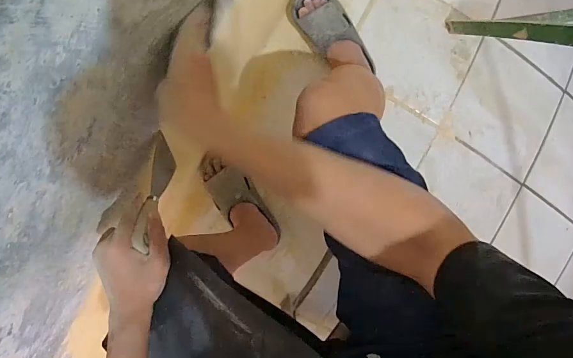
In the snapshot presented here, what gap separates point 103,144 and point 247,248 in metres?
0.48

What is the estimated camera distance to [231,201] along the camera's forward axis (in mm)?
910

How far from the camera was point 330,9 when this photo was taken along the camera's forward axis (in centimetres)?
82.2

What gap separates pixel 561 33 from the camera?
1.665 ft

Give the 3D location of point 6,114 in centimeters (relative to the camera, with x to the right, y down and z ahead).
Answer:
(-20.0, -4.6, 22.8)

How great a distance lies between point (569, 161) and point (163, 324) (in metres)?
1.11

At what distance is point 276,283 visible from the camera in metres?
1.03

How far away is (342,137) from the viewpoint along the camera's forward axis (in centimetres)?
42.6

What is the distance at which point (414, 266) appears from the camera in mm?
354

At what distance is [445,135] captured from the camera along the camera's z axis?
3.109 ft

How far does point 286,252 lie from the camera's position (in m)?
1.01

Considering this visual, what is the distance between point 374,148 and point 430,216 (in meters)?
0.12

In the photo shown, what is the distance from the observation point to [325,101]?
441 mm

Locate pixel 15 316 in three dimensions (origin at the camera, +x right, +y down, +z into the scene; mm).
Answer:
(-322, 168, 370)

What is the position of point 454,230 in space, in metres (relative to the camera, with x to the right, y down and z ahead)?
(0.155, 0.047, 0.339)
